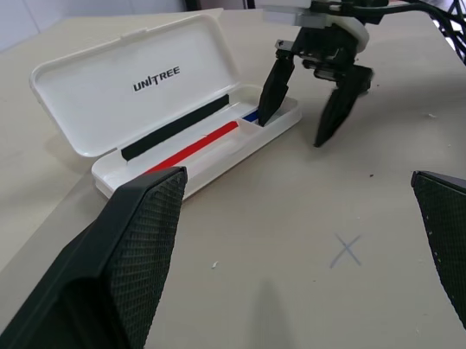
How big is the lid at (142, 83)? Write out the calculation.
Physical size ≈ 17.9 cm
Edges: (51, 116), (230, 52)
Size in the image = √((230 − 51)² + (116 − 52)²) = 190 px
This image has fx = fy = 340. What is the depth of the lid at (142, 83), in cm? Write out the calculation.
Distance = focal length × physical size ÷ size in the image = 340 × 17.9 ÷ 190 = 32.0 cm
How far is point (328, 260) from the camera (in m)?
0.202
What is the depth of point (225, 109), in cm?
37.4
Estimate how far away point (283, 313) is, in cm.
17.8
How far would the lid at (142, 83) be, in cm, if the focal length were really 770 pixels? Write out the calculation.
Distance = focal length × physical size ÷ size in the image = 770 × 17.9 ÷ 190 = 72.5 cm
